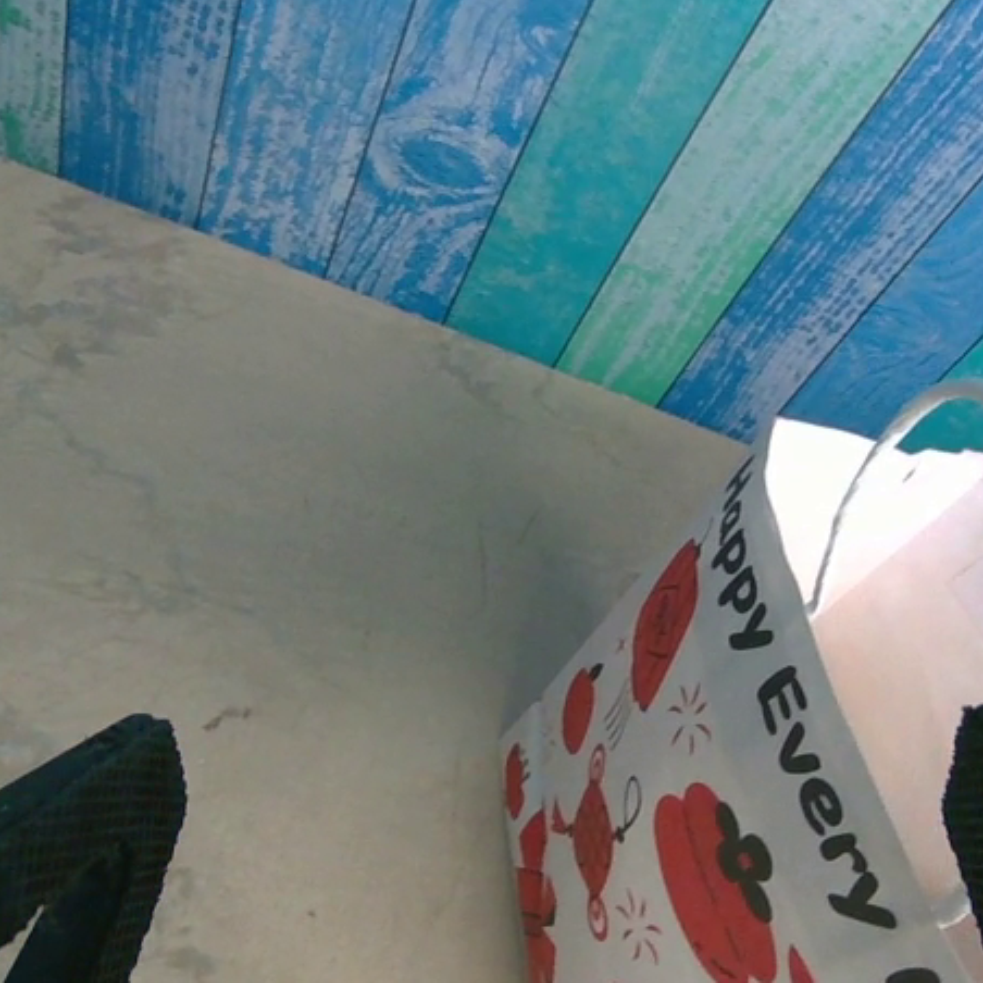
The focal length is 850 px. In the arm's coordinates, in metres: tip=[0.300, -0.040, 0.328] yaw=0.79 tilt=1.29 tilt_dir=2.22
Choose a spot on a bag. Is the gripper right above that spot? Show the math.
Bag: pixel (773, 810)
Where the gripper would land: below the picture
Error right in the picture ~ 0.103 m
Error up in the picture ~ 0.046 m
Picture right, in the arm's axes = (cos(yaw), sin(yaw)) = (cos(0.79), sin(0.79)) = (0.704, 0.710)
Picture up, in the arm's axes = (-sin(yaw), cos(yaw)) = (-0.710, 0.704)
Move = error right * picture right + error up * picture up = 0.103 * (0.704, 0.710) + 0.046 * (-0.710, 0.704) = (0.040, 0.106) m
Target = tip + move = (0.300, -0.040) + (0.040, 0.106) = (0.340, 0.066) m
Length of the move = sqrt(0.040**2 + 0.106**2) = 0.113 m
Lined up (within 0.02 m)? 0.113 >= 0.02, so no
